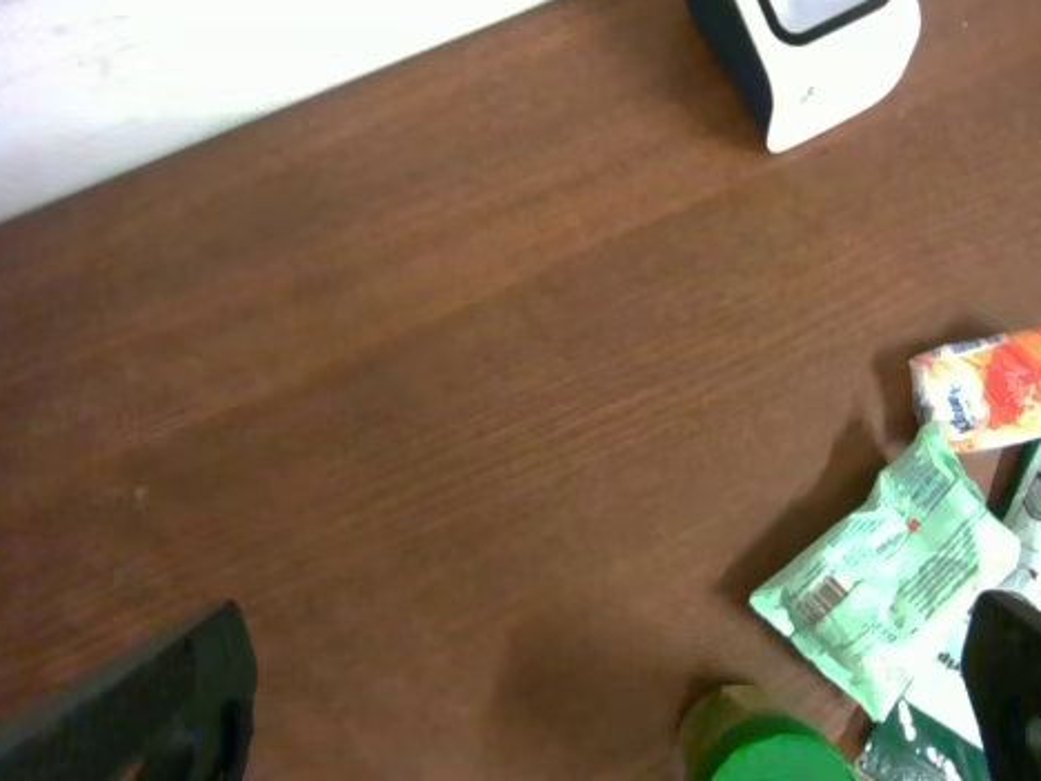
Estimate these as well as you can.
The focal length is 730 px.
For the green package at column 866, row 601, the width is 6.6 cm.
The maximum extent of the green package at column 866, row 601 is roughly 11.1 cm.
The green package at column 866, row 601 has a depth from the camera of 34.0 cm.
